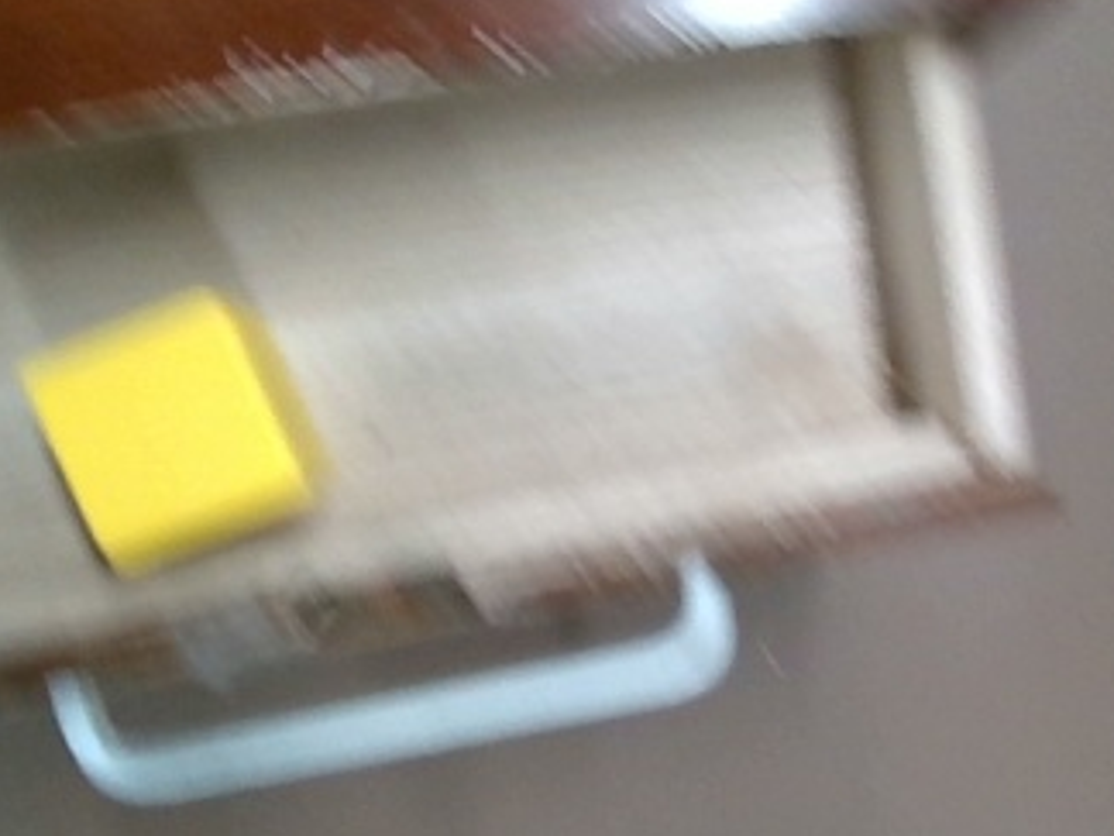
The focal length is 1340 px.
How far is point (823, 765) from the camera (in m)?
0.514
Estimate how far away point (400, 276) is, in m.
0.363
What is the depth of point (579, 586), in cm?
31.7
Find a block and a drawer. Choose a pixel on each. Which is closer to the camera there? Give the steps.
Block: pixel (170, 418), depth ≈ 32.3 cm
Drawer: pixel (606, 325), depth ≈ 37.2 cm
Depths: 32.3 < 37.2
Closer: block
